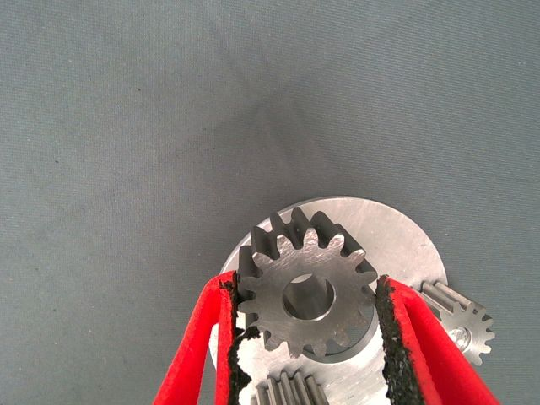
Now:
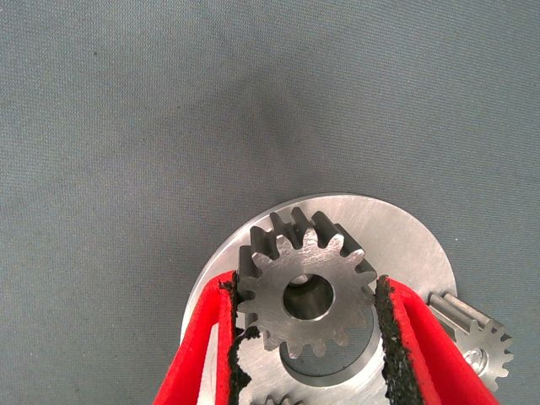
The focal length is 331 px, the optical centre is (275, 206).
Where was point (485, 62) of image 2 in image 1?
[465, 79]
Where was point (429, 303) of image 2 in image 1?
[421, 290]
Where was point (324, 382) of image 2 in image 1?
[330, 360]
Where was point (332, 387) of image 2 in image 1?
[338, 364]
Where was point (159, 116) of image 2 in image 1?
[189, 136]
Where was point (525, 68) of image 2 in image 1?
[502, 83]
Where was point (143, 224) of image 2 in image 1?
[177, 224]
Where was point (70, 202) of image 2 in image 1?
[120, 208]
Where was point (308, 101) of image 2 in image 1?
[311, 120]
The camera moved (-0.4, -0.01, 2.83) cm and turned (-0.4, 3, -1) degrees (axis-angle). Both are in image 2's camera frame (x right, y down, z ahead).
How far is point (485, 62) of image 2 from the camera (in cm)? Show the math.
Match in image 1: (465, 79)
Lens distortion: small
Corrected for the turn = (465, 79) rotated by (0.4, -3, 1) degrees = (445, 83)
Disparity in x = 445 − 485 = -40 px
Pixels from centre = 445 − 275 = 170 px
Depth = (focal length × move right − pixels from centre × move ahead) ÷ disparity = (331 × (-0.4) − 170 × 2.83) ÷ (-40) = (-132.4 − 481.1) ÷ (-40) = -613.5 ÷ (-40) = 15.3 cm
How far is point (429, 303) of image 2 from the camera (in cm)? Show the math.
Match in image 1: (421, 290)
Lens distortion: small
Corrected for the turn = (421, 290) rotated by (0.4, -3, 1) degrees = (399, 288)
Disparity in x = 399 − 429 = -30 px
Pixels from centre = 399 − 275 = 124 px
Depth = (focal length × move right − pixels from centre × move ahead) ÷ disparity = (331 × (-0.4) − 124 × 2.83) ÷ (-30) = (-132.4 − 350.92) ÷ (-30) = -483.32 ÷ (-30) = 16.1 cm
